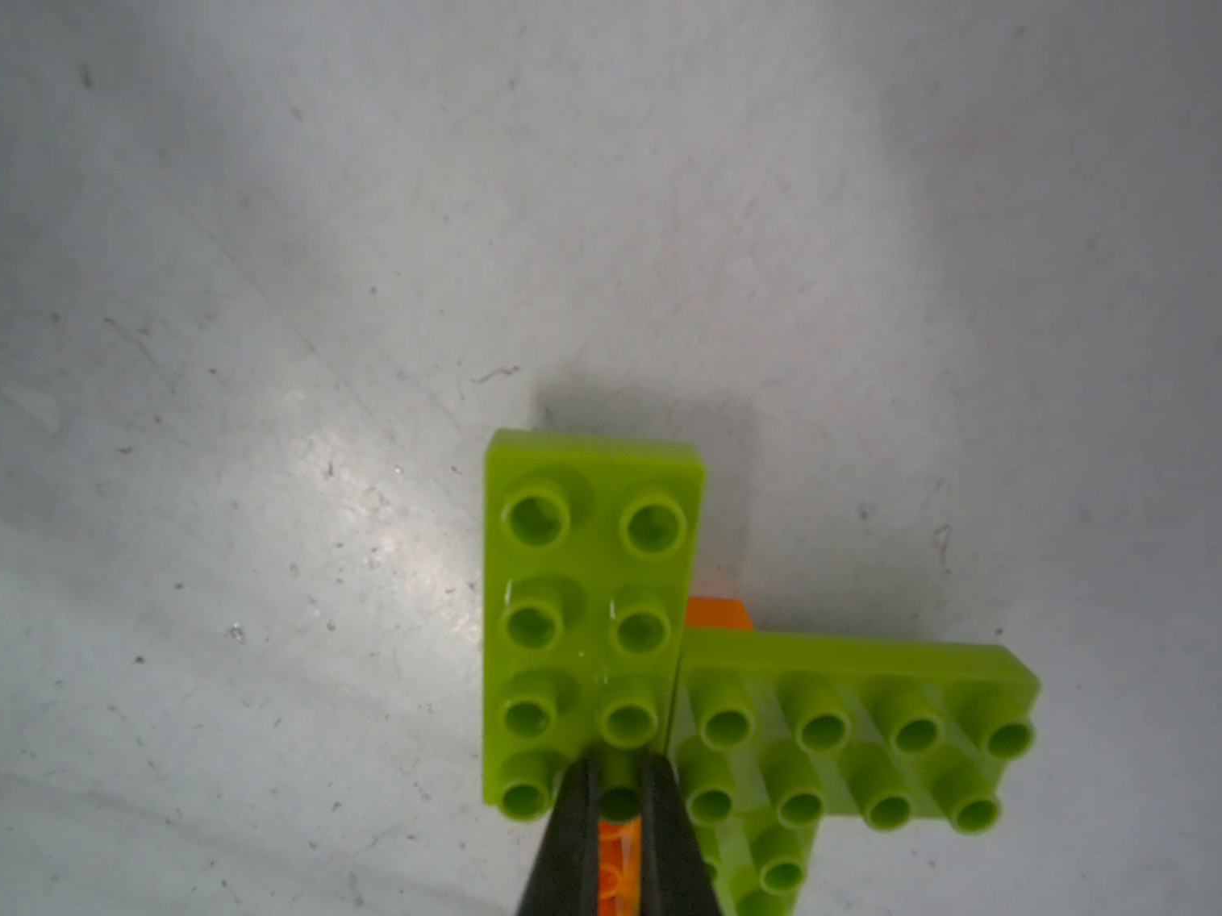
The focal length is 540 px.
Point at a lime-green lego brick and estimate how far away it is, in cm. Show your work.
Location: (875, 730)
Edge pixels: (672, 722), (1030, 743)
Size in the image = √((1030 − 672)² + (743 − 722)²) = 359 px
True size ≈ 6.4 cm
Distance = focal length × true size ÷ size in the image = 540 × 6.4 ÷ 359 = 9.6 cm
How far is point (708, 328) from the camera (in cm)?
9.0
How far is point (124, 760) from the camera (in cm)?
11.2
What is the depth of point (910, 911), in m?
0.14
